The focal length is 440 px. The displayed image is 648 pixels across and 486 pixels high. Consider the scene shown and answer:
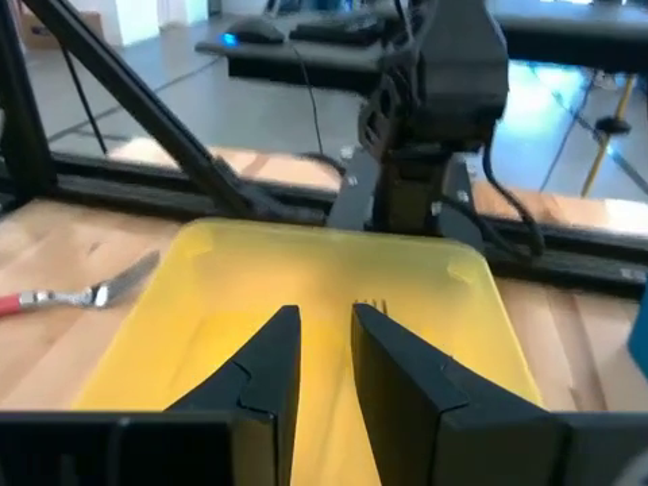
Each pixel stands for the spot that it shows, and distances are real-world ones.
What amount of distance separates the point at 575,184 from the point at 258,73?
6.663 feet

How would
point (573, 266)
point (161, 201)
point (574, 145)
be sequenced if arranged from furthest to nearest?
point (574, 145) > point (161, 201) > point (573, 266)

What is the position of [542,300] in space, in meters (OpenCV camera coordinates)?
(0.164, 0.043, 0.343)

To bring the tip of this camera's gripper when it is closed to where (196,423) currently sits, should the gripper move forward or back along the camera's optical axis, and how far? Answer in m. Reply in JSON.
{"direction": "back", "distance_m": 0.077}

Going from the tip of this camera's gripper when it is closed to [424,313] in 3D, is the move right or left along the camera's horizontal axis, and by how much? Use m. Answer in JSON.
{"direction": "right", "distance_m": 0.065}

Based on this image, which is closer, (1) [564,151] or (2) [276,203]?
(2) [276,203]

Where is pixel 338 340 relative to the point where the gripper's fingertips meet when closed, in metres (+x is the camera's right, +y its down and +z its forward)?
(0.007, 0.045, 0.178)

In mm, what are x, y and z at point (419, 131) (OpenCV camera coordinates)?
(64, -75, 303)

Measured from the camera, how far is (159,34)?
14.498 feet

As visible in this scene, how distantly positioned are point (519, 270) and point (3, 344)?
1.236 ft

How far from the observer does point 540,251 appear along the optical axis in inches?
13.42

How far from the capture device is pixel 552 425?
4.1 cm

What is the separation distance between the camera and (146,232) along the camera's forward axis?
0.382 m

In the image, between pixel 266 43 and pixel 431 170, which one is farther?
pixel 266 43

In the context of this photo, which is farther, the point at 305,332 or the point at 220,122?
the point at 220,122

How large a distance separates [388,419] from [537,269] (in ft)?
1.035

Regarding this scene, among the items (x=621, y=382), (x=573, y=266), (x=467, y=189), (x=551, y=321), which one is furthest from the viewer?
(x=467, y=189)

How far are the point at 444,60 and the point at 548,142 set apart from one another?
2836 mm

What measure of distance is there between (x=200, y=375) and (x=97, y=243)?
0.180 metres

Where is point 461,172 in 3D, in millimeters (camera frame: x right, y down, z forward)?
(142, -74, 471)

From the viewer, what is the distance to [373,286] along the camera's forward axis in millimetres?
306

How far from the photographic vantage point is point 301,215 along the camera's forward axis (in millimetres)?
401

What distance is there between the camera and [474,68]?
287mm

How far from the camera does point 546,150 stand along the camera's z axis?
2.654 m

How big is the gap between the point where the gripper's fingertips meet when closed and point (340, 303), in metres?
0.204

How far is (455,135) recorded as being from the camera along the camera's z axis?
30.8cm

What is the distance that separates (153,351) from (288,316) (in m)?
0.166
